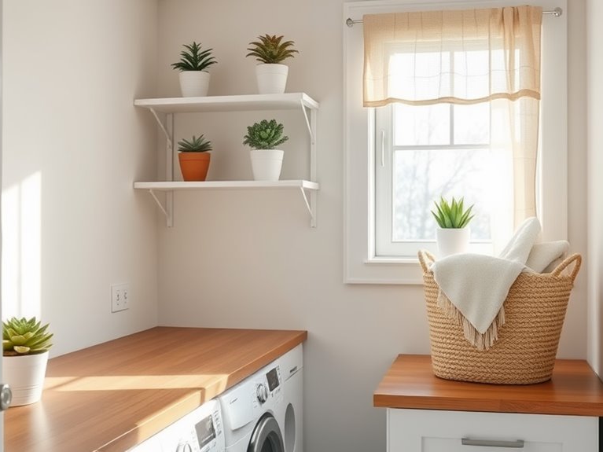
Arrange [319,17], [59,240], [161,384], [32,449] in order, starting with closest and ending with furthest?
[32,449], [161,384], [59,240], [319,17]

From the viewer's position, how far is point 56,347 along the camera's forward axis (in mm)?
2356

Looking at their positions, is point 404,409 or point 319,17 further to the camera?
point 319,17

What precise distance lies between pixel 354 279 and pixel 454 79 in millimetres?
789

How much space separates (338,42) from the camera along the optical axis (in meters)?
2.82

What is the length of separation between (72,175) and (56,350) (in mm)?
534

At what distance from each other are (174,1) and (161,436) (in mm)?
1879

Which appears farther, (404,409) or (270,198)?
(270,198)

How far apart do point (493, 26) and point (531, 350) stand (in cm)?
113

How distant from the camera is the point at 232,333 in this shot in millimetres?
2790

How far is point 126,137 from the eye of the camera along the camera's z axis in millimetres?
2763

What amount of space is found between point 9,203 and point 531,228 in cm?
150

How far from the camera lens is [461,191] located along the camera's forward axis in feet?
9.15

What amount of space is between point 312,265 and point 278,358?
444mm

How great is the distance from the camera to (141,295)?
9.47ft

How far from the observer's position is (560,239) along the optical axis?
2.58 m

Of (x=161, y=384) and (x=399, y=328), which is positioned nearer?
(x=161, y=384)

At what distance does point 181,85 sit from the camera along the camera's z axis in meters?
2.82

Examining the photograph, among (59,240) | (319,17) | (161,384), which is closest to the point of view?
(161,384)

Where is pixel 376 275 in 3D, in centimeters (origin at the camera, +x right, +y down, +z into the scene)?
(27, 18, 275)

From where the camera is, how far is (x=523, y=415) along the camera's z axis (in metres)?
2.08

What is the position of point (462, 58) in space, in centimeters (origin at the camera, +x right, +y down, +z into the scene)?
(56, -59, 268)

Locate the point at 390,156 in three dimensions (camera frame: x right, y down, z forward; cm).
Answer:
(33, -26, 283)
